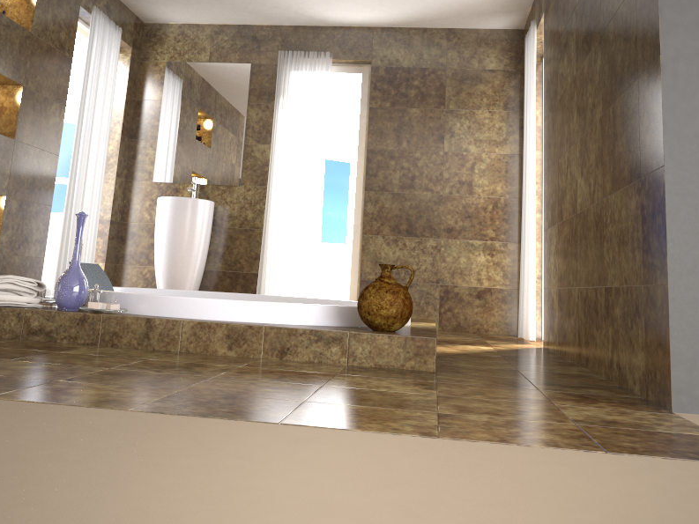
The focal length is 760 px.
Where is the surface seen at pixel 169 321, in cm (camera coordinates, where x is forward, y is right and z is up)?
(312, -72, -23)

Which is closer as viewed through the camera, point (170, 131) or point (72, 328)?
point (72, 328)

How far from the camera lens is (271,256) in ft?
20.7

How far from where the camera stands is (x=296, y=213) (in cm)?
633

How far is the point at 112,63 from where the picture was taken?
590 cm

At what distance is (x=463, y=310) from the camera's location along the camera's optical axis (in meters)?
6.17

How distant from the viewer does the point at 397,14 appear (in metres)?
5.99

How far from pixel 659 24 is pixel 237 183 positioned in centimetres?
448

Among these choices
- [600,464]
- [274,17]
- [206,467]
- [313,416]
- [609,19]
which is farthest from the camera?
[274,17]

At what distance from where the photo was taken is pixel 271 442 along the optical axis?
59.5 inches

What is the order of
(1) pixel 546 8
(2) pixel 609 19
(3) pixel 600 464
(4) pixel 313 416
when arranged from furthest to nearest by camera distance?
1. (1) pixel 546 8
2. (2) pixel 609 19
3. (4) pixel 313 416
4. (3) pixel 600 464

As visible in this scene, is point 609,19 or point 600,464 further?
point 609,19

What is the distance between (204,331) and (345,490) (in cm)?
198

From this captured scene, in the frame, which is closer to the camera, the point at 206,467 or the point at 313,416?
the point at 206,467

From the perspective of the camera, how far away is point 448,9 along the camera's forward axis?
19.1 feet

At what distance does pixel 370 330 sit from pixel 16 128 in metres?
2.89

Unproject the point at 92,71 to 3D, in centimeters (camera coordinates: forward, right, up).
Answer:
(557, -195, 142)

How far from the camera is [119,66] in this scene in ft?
20.8

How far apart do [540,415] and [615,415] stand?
24 cm

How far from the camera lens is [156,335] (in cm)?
312

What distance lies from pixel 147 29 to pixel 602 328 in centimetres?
494

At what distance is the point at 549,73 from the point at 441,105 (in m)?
1.61

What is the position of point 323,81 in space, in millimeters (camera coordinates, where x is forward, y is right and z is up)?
(6345, -225, 1529)
